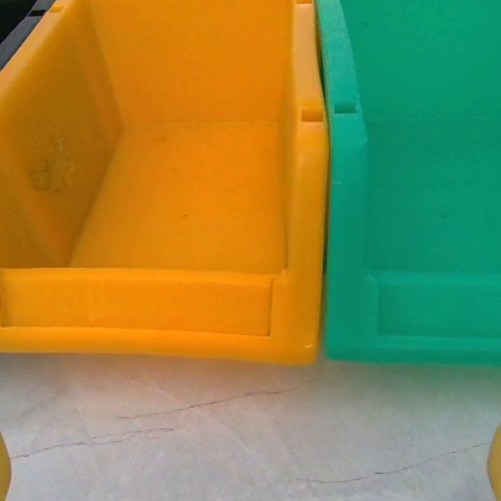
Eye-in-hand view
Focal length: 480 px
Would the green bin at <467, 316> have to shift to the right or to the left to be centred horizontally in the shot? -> left
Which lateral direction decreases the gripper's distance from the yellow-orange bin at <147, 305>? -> left
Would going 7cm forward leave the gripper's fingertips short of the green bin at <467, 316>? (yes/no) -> no
